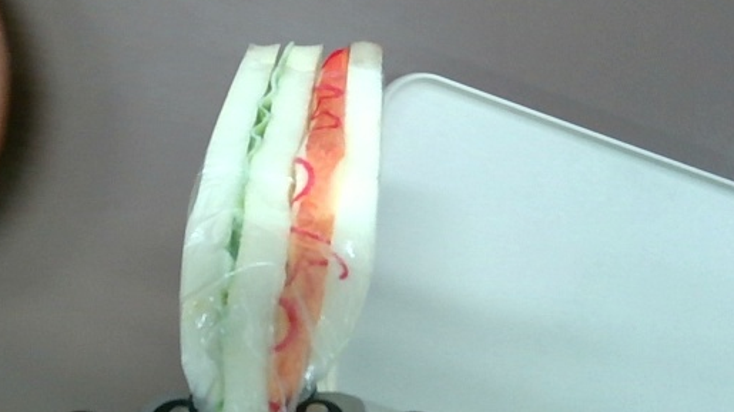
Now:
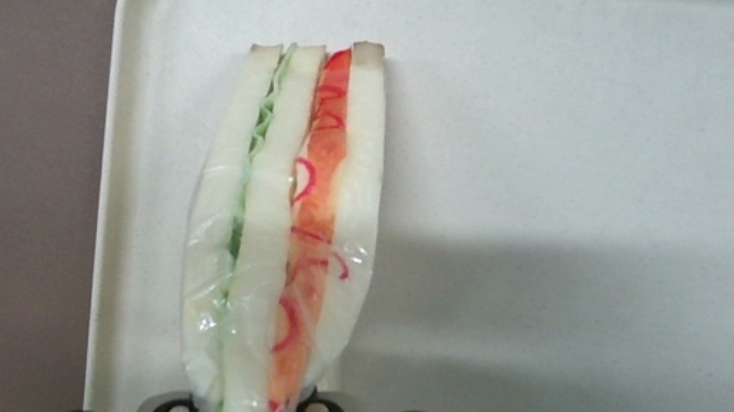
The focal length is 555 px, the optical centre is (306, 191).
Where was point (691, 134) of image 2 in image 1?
[633, 225]
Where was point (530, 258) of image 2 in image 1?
[548, 267]
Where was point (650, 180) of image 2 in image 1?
[610, 242]
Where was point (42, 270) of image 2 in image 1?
hidden
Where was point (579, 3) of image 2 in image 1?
[598, 153]
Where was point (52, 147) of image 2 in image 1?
hidden
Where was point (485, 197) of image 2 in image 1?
[535, 233]
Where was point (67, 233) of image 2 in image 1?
hidden
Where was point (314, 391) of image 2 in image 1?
on the gripper
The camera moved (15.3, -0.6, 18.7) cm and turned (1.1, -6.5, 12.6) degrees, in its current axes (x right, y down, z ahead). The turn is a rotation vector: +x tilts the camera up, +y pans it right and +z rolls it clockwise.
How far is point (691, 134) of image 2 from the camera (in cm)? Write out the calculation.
Match in image 1: (633, 225)
Lens distortion: small
Corrected for the turn = (633, 225) rotated by (-1.1, 6.5, -12.6) degrees = (725, 154)
Disparity in x = 725 - 691 = 34 px
Pixels from centre = 725 - 306 = 419 px
Depth = (focal length * move right - pixels from centre * move ahead) / disparity = (555 * 15.3 - 419 * 18.7) / 34 = (8491.5 - 7835.3) / 34 = 656.2 / 34 = 19.3 cm
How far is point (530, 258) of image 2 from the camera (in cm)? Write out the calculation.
Match in image 1: (548, 267)
Lens distortion: small
Corrected for the turn = (548, 267) rotated by (-1.1, 6.5, -12.6) degrees = (640, 217)
Disparity in x = 640 - 530 = 110 px
Pixels from centre = 640 - 306 = 334 px
Depth = (focal length * move right - pixels from centre * move ahead) / disparity = (555 * 15.3 - 334 * 18.7) / 110 = (8491.5 - 6245.8) / 110 = 2245.7 / 110 = 20.4 cm
